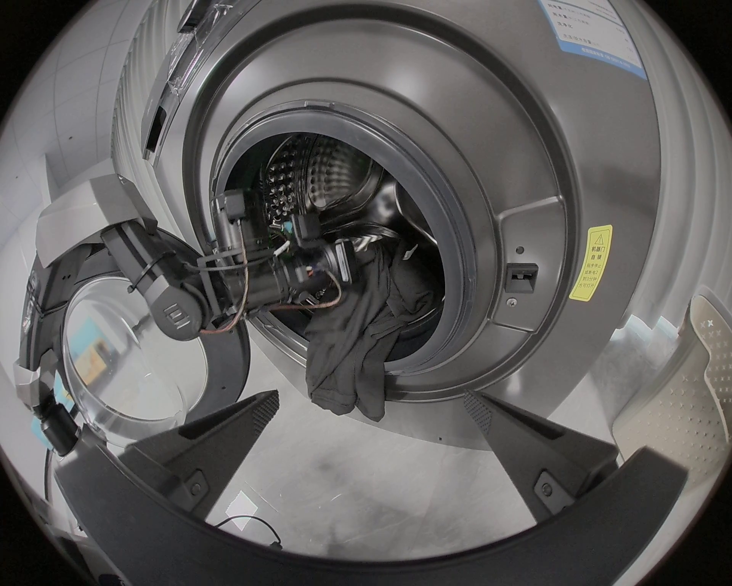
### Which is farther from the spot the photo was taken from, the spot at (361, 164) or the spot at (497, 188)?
The spot at (361, 164).

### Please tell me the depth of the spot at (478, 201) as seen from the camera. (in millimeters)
103 millimeters.

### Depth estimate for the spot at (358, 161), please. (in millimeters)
381 millimeters.

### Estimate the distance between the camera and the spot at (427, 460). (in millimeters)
371 millimeters.

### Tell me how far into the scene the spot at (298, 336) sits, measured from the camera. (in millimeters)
326 millimeters.

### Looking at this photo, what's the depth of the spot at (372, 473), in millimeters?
377 millimeters.

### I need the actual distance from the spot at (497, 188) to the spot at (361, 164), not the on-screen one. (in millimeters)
369 millimeters.

